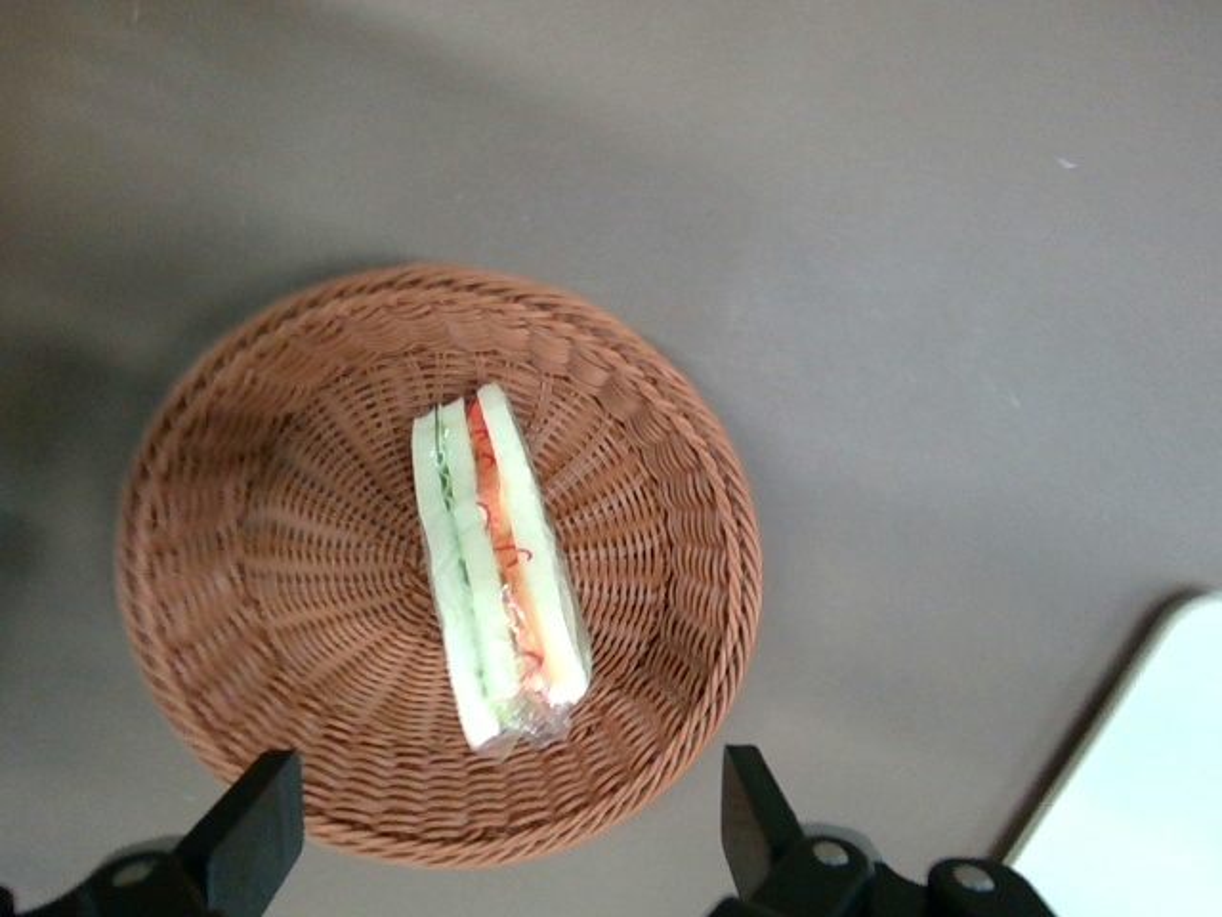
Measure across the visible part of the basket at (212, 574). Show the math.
Physical size ≈ 29.0 cm
Edge pixels: (170, 395), (712, 732)
Apparent size = √((712 - 170)² + (732 - 395)²) = 638 px
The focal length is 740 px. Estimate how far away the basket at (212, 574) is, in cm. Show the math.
Distance = focal length × physical size / apparent size = 740 × 29.0 / 638 = 33.6 cm
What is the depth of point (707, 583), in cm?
36.1
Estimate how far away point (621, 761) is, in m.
0.378
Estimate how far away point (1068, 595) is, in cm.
42.3
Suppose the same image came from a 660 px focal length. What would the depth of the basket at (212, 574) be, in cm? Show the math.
Distance = focal length × physical size / apparent size = 660 × 29.0 / 638 = 30.0 cm
